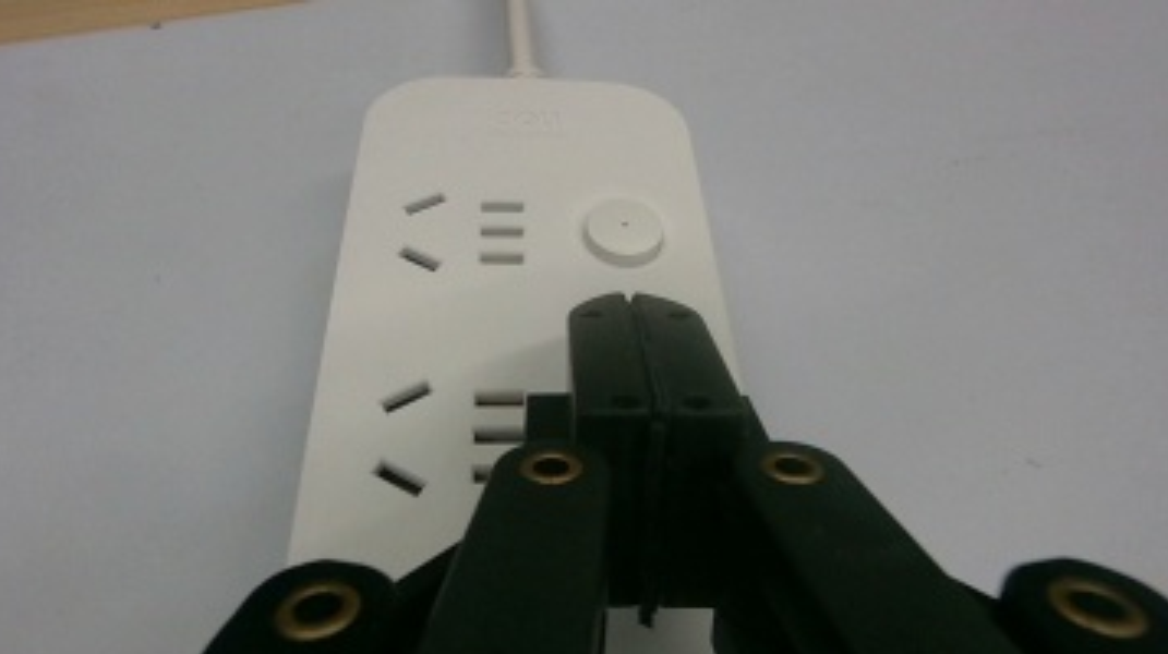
Moving the center of a region of interest from the strip over to the round button at (626, 230), is the horizontal move to the right or left?
Answer: right
To shift a zoomed-in viewing window from the strip over to the round button at (626, 230), would the window move right or left?
Answer: right
